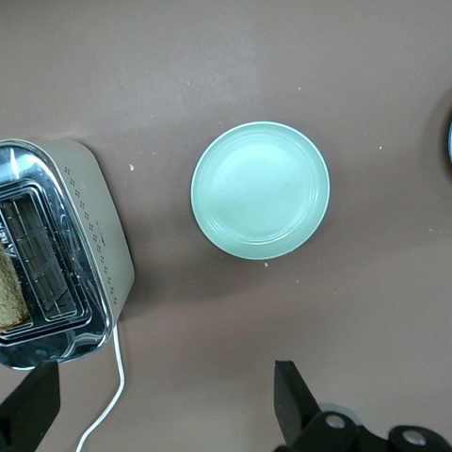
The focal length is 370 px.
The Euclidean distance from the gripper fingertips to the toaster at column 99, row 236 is two hundred eighty-two millimetres.
